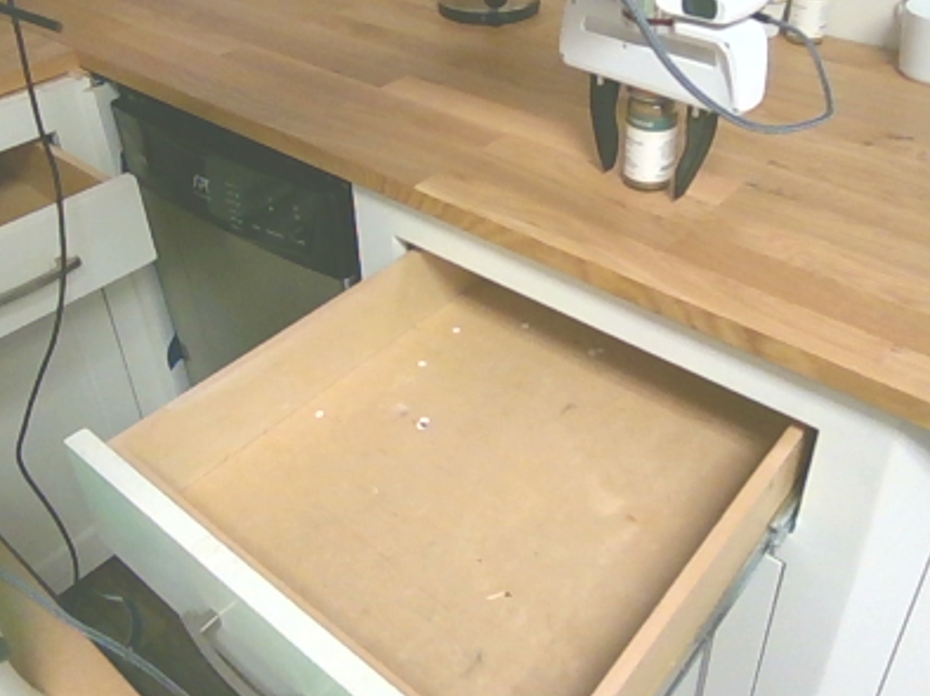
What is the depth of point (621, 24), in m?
0.80
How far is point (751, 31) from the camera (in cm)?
72.9
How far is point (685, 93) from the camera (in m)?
0.78
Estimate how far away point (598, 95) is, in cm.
85.8
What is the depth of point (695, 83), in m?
0.77
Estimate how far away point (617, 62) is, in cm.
81.8
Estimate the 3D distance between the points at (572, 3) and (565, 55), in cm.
5.1
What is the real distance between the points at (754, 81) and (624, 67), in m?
0.12
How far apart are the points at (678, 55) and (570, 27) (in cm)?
11.9
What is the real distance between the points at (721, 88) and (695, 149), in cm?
6.9
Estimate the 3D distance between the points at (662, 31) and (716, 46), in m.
0.06
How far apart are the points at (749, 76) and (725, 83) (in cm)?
2.0
